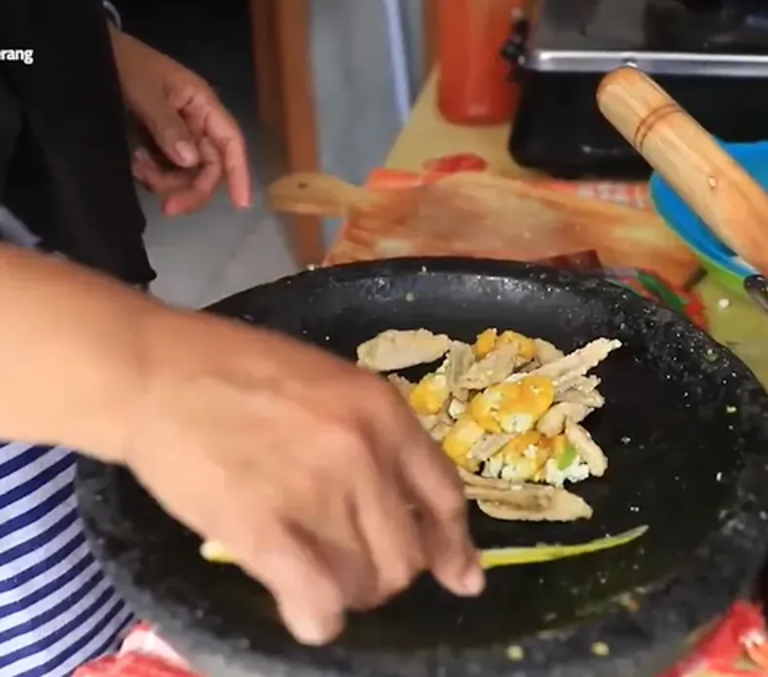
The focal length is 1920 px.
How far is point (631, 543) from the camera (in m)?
0.92
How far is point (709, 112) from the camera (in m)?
1.34
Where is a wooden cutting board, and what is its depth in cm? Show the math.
Pixel: (484, 221)
Edges: (272, 202), (692, 253)
Apparent size = sqrt((692 - 272)**2 + (253 - 202)**2) = 423 px
Actual size ~ 28.0 cm
Depth = focal length * actual size / apparent size = 1920 * 28.0 / 423 = 127.1 cm
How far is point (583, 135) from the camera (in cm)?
134.9
